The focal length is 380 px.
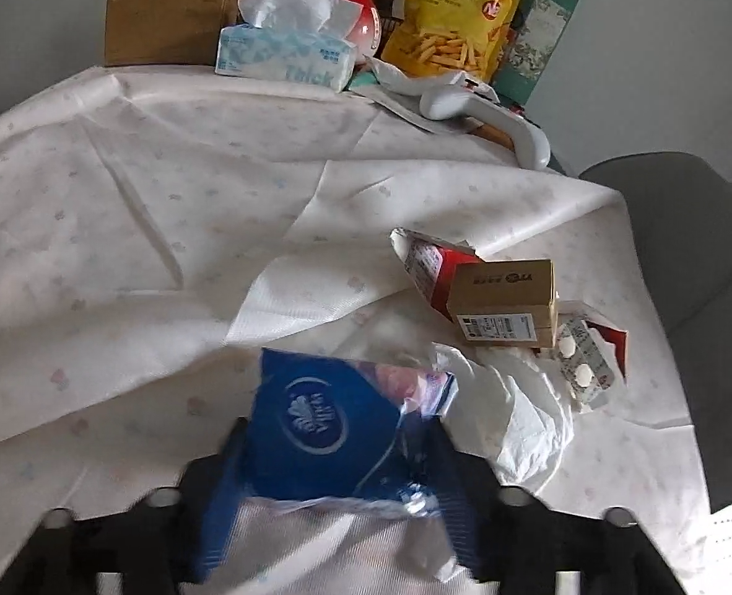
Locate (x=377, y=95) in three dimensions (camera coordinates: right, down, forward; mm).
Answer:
(16, -218, 372)

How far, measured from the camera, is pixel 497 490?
7.6cm

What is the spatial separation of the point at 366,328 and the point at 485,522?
10.8cm

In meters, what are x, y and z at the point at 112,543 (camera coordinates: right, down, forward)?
(-0.052, 0.050, 0.053)

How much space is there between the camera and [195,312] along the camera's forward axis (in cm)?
13.3

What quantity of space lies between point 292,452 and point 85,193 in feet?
0.639

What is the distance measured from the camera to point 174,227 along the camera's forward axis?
6.83 inches

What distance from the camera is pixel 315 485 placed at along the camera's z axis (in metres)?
0.098

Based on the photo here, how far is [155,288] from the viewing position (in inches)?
5.75

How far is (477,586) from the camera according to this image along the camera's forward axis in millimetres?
103

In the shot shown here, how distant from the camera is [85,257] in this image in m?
0.146

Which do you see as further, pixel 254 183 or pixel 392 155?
pixel 392 155

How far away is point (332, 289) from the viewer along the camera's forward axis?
0.537ft

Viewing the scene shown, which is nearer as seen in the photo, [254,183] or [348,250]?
[348,250]

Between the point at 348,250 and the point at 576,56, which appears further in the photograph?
the point at 576,56

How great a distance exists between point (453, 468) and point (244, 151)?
232mm

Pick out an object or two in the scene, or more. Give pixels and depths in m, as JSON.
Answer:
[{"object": "crumpled white plastic wrapper", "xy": [517, 410], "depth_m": 0.131}, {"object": "white tablecloth", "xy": [90, 278], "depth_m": 0.140}, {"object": "small brown cardboard box", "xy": [508, 304], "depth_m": 0.147}, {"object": "torn red-and-white carton", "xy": [427, 264], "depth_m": 0.176}, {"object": "blue tissue pack", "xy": [331, 427], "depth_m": 0.107}]

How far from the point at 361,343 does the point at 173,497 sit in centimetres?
10.4
